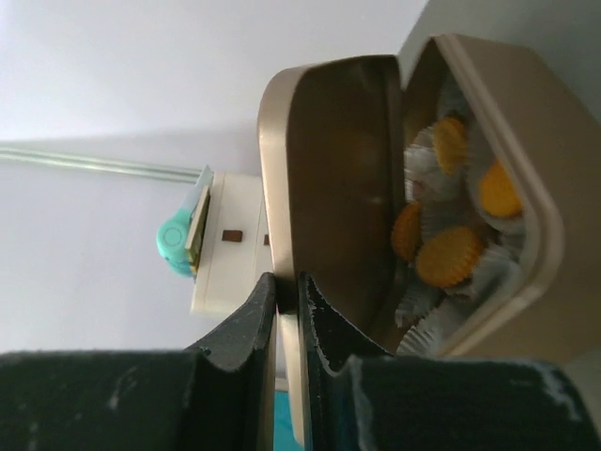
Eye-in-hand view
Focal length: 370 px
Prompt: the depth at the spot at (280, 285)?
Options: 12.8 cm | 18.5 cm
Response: 12.8 cm

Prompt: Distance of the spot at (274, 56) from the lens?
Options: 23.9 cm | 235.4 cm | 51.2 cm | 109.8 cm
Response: 51.2 cm

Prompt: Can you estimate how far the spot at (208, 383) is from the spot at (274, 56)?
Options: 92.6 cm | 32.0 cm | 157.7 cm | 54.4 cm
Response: 54.4 cm

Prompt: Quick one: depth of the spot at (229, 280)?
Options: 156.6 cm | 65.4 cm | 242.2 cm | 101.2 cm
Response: 65.4 cm

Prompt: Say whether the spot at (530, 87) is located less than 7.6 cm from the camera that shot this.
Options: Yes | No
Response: No

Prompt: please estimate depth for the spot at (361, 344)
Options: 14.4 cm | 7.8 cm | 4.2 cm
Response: 7.8 cm

